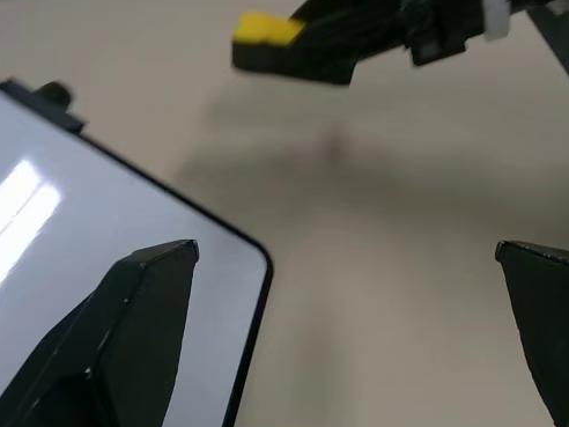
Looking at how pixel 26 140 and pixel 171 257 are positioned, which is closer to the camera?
pixel 171 257

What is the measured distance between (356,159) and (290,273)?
0.318 feet

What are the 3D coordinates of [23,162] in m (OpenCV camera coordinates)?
(-0.102, -0.020, 0.184)

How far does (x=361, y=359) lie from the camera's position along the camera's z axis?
7.72 inches

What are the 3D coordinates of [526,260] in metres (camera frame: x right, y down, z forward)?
(0.049, 0.010, 0.090)

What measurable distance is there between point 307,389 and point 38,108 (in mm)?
164

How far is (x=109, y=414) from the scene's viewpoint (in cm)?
6.3

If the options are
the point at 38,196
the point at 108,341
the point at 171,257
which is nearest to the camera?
the point at 108,341

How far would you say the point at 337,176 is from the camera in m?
0.279

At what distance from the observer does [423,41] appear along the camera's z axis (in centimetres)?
19.7

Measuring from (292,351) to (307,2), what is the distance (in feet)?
0.570

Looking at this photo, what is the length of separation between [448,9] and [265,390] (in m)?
0.175

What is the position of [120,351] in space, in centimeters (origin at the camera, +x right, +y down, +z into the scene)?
(-2.3, 2.0, 6.6)

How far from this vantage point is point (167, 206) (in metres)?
0.214

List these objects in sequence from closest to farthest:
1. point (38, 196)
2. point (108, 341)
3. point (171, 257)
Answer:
point (108, 341)
point (171, 257)
point (38, 196)

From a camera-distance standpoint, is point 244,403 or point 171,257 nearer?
point 171,257

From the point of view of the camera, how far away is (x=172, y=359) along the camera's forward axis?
88mm

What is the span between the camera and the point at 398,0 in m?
0.186

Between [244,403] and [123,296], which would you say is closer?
[123,296]

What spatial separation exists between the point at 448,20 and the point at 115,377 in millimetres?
186

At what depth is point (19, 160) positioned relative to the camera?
0.183 metres

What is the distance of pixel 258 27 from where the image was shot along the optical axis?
9.10 inches
